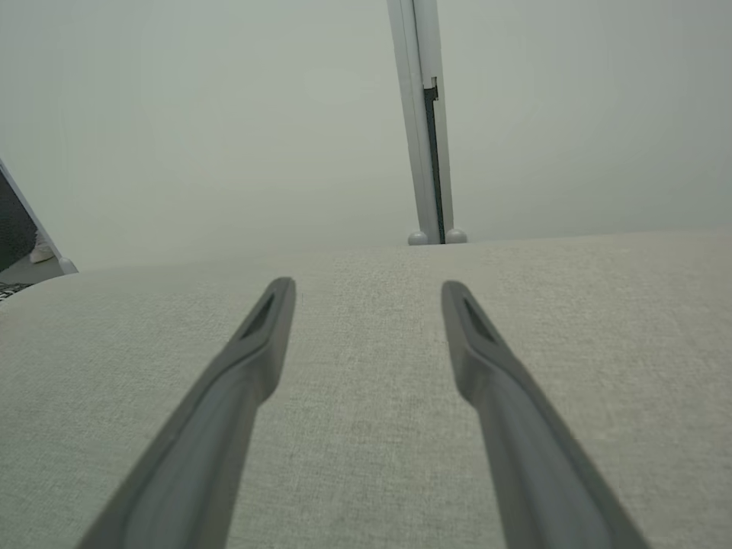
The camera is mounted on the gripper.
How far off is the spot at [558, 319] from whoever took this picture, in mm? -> ~262 millimetres.
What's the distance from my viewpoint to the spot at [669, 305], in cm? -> ~25.4 centimetres.
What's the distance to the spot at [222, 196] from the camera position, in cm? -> ~78.2 centimetres.
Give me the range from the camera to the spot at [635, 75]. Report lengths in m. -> ~0.493 metres.
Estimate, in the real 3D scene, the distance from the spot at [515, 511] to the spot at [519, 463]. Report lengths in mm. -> ~8 millimetres.
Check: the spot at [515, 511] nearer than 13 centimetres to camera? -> Yes.
